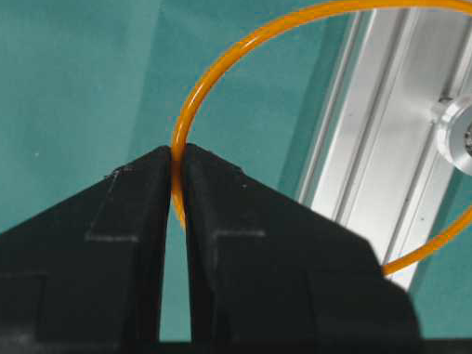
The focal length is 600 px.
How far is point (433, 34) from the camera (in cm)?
26.4
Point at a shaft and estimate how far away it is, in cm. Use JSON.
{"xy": [461, 136], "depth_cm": 23.5}
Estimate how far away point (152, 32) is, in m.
0.29
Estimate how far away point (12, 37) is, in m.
0.29
